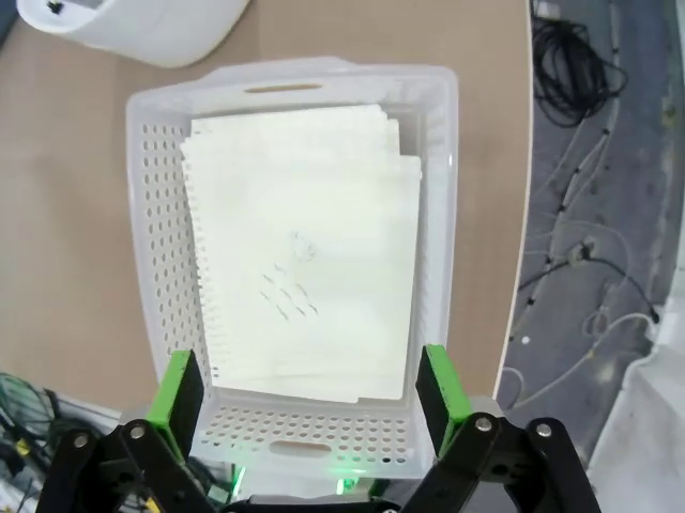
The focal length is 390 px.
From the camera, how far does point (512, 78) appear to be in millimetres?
259

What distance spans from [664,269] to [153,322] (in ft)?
5.106

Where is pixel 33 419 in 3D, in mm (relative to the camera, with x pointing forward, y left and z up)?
(618, 690, -342)

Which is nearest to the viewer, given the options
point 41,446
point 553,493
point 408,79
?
point 553,493

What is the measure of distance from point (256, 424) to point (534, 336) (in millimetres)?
1152

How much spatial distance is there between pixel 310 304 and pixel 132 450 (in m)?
0.241

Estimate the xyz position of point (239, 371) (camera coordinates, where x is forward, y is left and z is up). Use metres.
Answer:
(0.338, 0.095, -0.096)

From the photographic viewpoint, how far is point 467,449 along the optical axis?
0.279ft

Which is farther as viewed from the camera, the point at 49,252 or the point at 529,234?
the point at 529,234

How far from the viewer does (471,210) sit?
0.953 feet

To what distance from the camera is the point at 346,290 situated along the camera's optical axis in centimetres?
31.2

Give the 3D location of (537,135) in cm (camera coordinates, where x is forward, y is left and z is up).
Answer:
(105.1, -59.7, 40.3)

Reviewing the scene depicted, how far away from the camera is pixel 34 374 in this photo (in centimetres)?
39.3

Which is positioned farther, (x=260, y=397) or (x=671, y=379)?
(x=671, y=379)

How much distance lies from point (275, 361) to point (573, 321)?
1.209 meters

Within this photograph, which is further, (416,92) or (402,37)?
(402,37)

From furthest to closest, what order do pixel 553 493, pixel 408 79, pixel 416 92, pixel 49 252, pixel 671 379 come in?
pixel 671 379
pixel 49 252
pixel 416 92
pixel 408 79
pixel 553 493

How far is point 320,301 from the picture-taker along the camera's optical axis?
31.7 centimetres

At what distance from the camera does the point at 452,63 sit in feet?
0.859

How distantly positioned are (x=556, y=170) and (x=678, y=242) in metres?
0.608

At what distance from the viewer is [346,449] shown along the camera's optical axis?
0.976ft

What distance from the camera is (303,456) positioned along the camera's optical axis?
11.41 inches

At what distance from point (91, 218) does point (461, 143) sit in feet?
1.126
